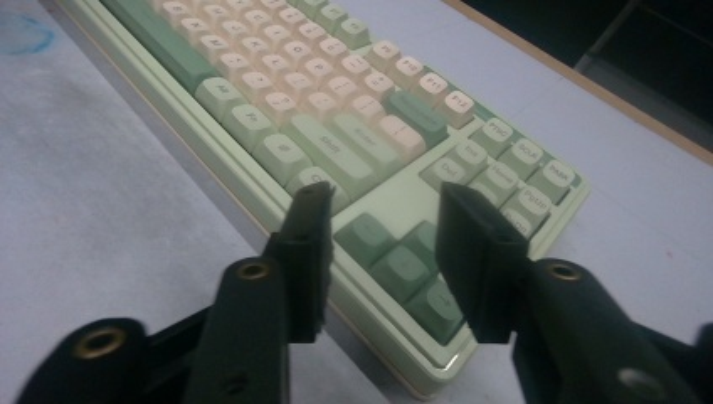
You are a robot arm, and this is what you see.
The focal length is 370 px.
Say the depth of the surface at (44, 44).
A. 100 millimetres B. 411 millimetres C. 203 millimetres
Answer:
C.
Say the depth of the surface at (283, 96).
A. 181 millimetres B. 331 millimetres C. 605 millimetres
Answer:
A.
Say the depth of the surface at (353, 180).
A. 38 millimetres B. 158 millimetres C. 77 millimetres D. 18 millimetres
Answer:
B.
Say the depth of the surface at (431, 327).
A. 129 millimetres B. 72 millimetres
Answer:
A.
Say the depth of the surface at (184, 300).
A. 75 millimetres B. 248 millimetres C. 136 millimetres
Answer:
C.
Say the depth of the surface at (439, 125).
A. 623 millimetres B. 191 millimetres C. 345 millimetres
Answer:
B.
